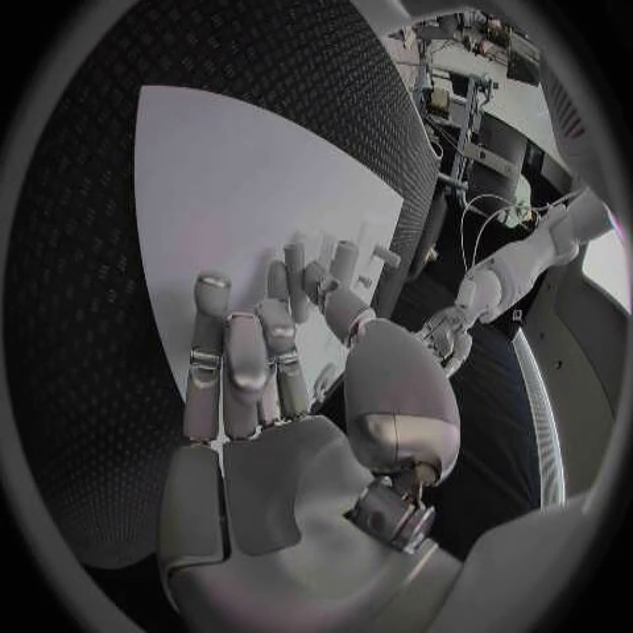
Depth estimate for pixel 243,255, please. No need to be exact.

Looks like 12 cm.

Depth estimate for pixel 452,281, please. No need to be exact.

Looks like 220 cm.

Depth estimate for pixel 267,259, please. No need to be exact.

Looks like 13 cm.

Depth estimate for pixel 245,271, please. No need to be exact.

Looks like 12 cm.

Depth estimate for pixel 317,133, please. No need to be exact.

Looks like 11 cm.

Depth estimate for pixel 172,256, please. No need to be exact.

Looks like 8 cm.

